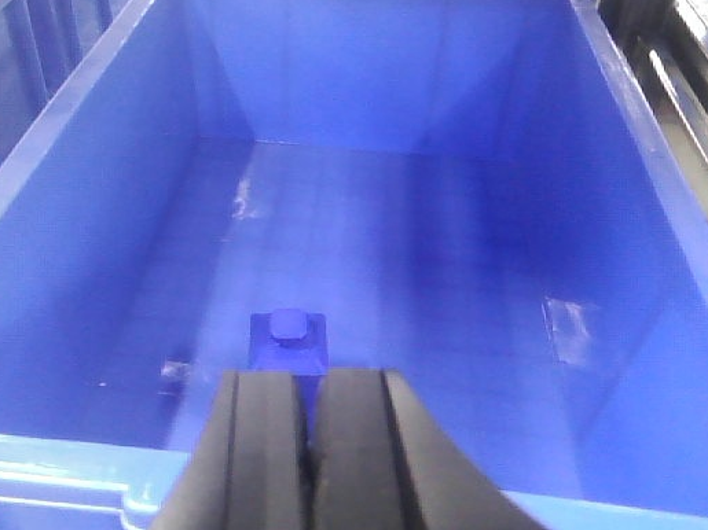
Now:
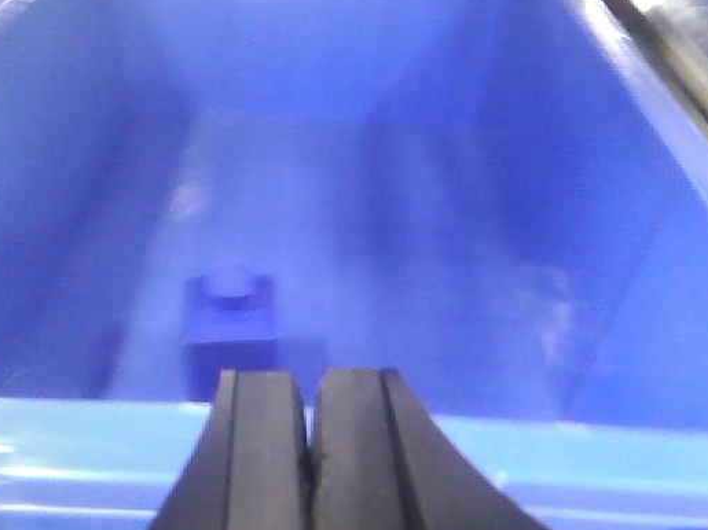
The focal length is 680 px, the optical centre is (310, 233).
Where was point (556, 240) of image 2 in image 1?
[580, 288]
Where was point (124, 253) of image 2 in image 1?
[192, 276]
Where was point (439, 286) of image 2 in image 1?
[472, 319]
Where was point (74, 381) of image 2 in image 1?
[151, 393]
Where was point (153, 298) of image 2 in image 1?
[217, 320]
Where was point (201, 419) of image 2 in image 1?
hidden
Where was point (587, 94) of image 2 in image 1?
[614, 161]
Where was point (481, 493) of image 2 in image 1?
on the gripper
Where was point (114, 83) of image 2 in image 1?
[184, 114]
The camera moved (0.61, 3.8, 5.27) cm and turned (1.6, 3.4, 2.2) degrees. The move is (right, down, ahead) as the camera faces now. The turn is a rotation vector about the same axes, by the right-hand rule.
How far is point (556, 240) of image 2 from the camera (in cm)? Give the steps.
Same point in image 1: (580, 288)
Lens distortion: small
Corrected for the turn = (580, 288) rotated by (-1.6, -3.4, -2.2) degrees = (537, 296)
Parallax in y = 296 - 240 = 56 px
Pixels from centre = 296 - 233 = 63 px
Depth = (focal length * move down - pixels from centre * move ahead) / parallax = (680 * 3.8 - 63 * 5.27) / 56 = (2584 - 332.01) / 56 = 2251.99 / 56 = 40.2 cm
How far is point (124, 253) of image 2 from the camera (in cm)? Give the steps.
Same point in image 1: (192, 276)
Lens distortion: small
Corrected for the turn = (192, 276) rotated by (-1.6, -3.4, -2.2) degrees = (152, 301)
Parallax in y = 301 - 253 = 48 px
Pixels from centre = 301 - 233 = 68 px
Depth = (focal length * move down - pixels from centre * move ahead) / parallax = (680 * 3.8 - 68 * 5.27) / 48 = (2584 - 358.36) / 48 = 2225.64 / 48 = 46.4 cm
